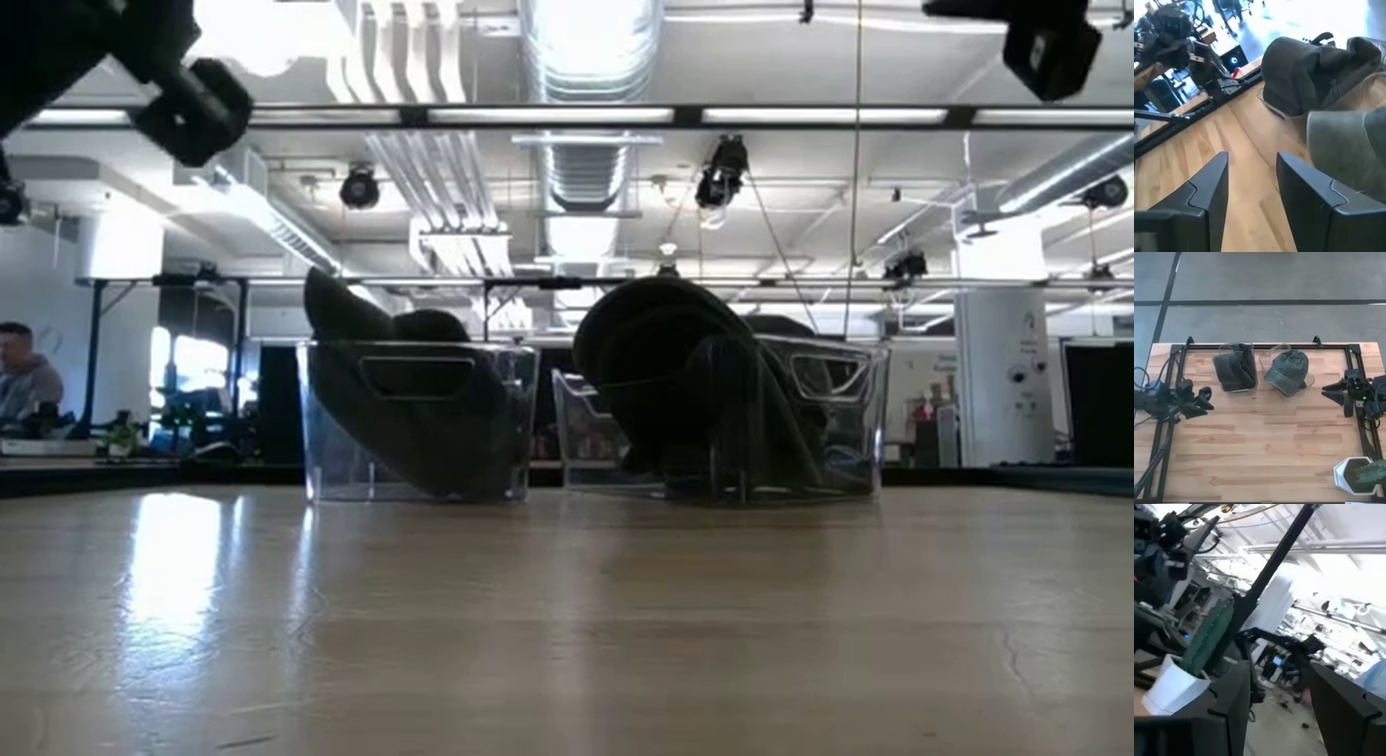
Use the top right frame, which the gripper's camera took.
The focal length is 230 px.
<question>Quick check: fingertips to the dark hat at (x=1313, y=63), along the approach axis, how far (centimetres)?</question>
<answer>approximately 38.0cm</answer>
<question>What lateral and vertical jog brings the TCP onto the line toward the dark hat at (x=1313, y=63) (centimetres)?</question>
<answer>14.8cm to the right, then 1.4cm up</answer>
